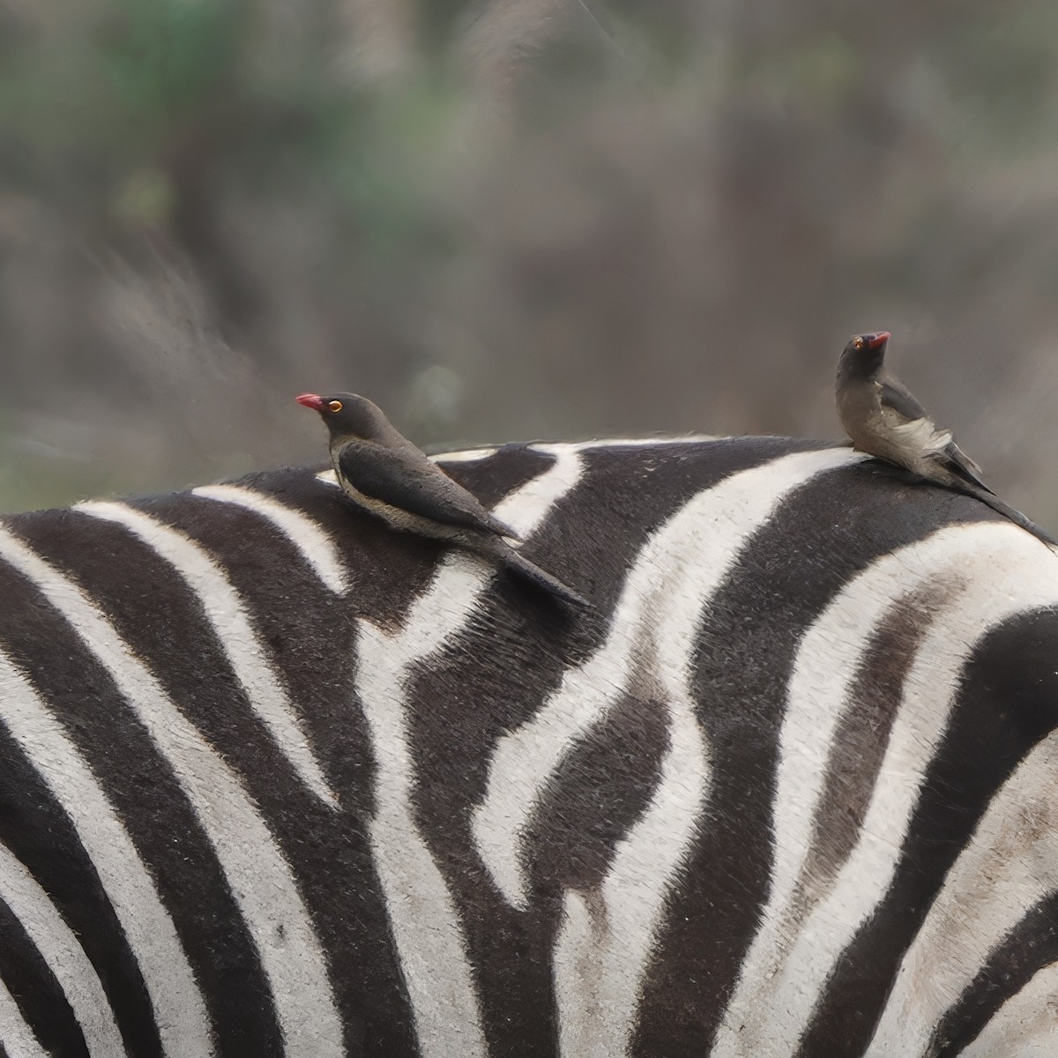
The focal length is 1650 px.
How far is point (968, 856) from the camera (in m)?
0.800
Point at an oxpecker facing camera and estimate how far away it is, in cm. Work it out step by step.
Position in the image: (416, 487)
Edges: (297, 398), (587, 605)
Size in pixels = √((587 − 297)² + (605 − 398)²) = 356 px
Real size ≈ 19.0 cm
Distance = focal length × real size / size in pixels = 1650 × 19.0 / 356 = 88.1 cm
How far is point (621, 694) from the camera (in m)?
0.844
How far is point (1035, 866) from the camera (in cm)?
79.2
